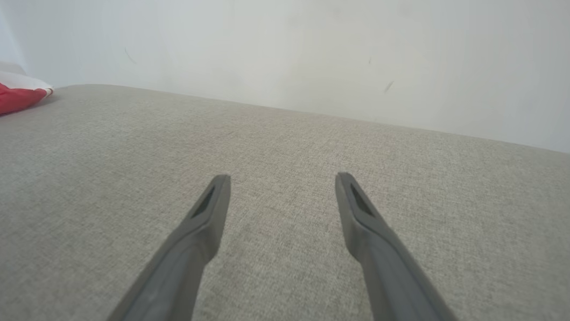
Find the real distance, not the image one, between the spot at <167, 185> and the spot at <301, 234>. In mm, please.
Answer:
The distance is about 92 millimeters.
Depth reading at the spot at <46, 128> (mm)?
Answer:
Looks like 250 millimeters.
What's the additional depth of the spot at <167, 185> compared with the spot at <74, 256> (mm)?
Answer:
My estimate is 45 millimeters.
For the spot at <182, 29> and the spot at <80, 248>, whose distance to the camera is larger?
Answer:
Probably the spot at <182, 29>.
camera to the spot at <301, 234> distance pls
In mm, please.
Answer:
128 millimeters or so.
Less than 200 millimeters from the camera: is that where the spot at <398, 86> is?
Answer:
no
Please compute the straight-line distance between the spot at <80, 248> and the spot at <182, 29>. In mm, please.
Answer:
approx 503 millimeters
